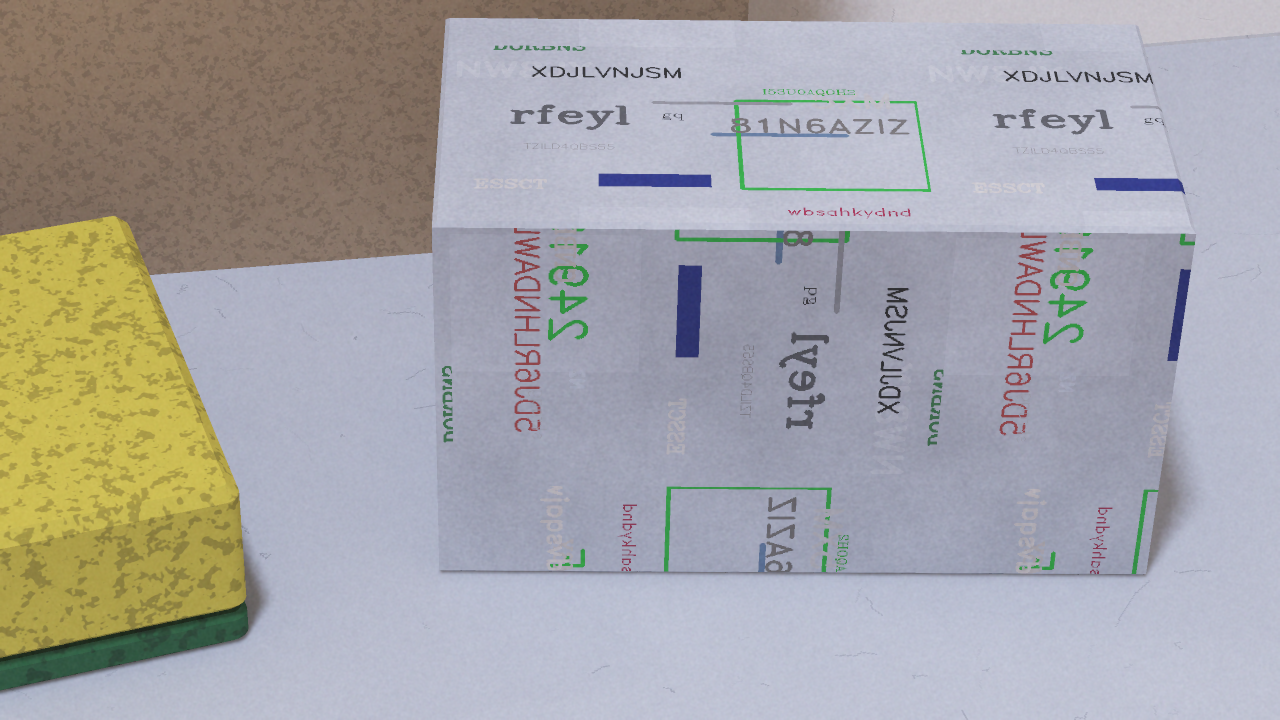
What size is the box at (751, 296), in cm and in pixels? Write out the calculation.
Physical size ≈ 12.1 cm
Edges: (433, 294), (1186, 299)
Size in pixels = sqrt((1186 - 433)^2 + (299 - 294)^2) = 753 px
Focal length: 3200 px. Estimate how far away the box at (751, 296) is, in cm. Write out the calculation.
Depth = focal length * physical size / size in pixels = 3200 * 12.1 / 753 = 51.4 cm
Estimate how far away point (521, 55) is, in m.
0.544
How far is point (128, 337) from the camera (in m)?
0.543
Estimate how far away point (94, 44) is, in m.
0.583
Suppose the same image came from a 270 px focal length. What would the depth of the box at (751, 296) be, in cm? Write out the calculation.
Depth = focal length * physical size / size in pixels = 270 * 12.1 / 753 = 4.3 cm
